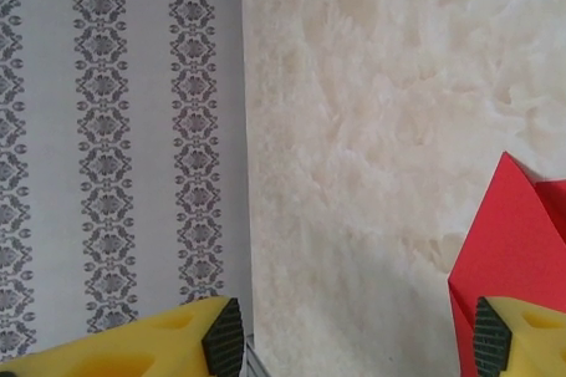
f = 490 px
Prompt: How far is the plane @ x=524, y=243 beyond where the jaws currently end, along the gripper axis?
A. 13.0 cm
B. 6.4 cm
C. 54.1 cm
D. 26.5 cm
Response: A

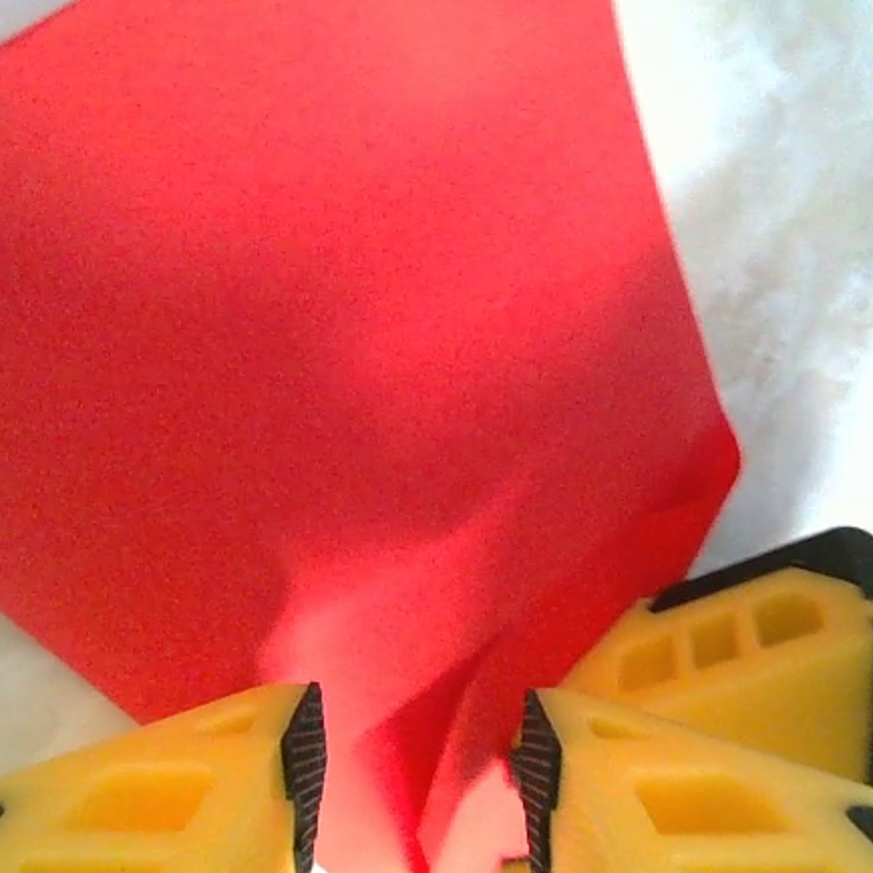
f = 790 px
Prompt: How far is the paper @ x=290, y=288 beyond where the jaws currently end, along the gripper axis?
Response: 1.5 cm

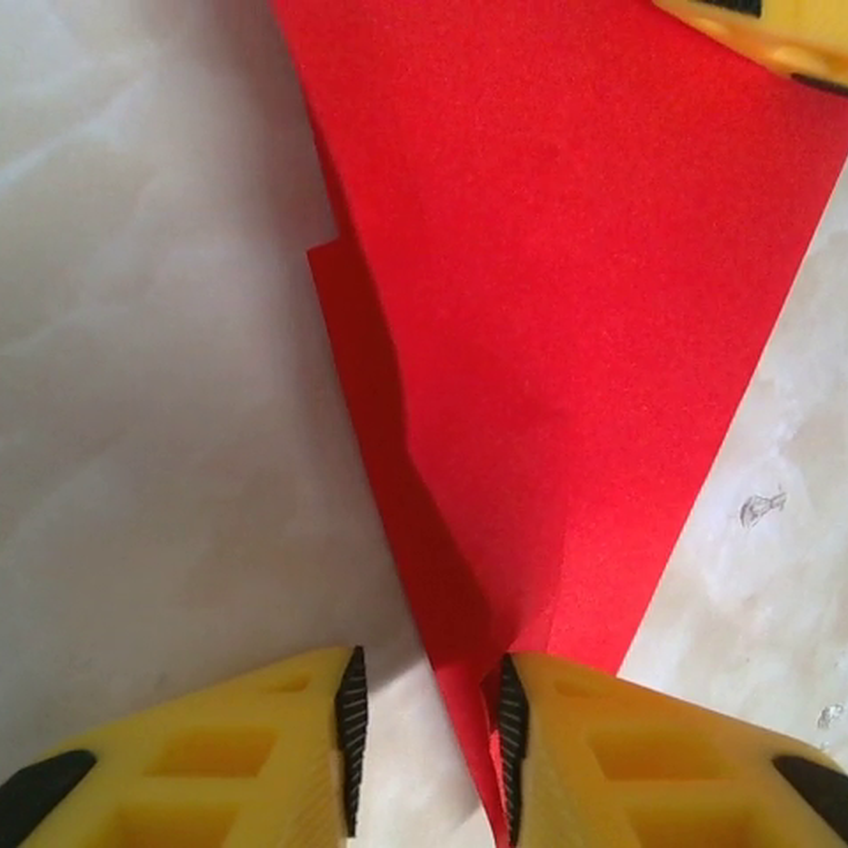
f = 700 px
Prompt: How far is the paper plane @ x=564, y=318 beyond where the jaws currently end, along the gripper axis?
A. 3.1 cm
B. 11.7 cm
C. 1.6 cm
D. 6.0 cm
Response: A

